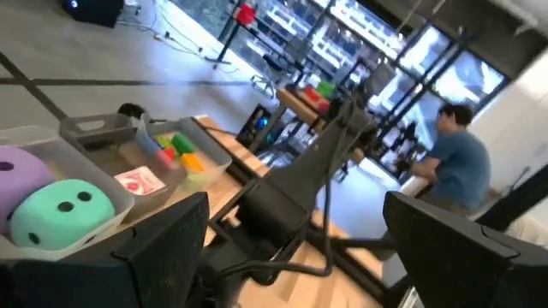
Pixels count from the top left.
[INFO] jaw alignment to the teal die at (59, 213): Left by 27.0 centimeters, then down by 12.1 centimeters
[INFO] Euclidean distance to the purple die at (17, 174) from fingertips: 39.2 centimeters
[INFO] the teal die at (59, 213) distance along gripper axis: 18.8 centimeters
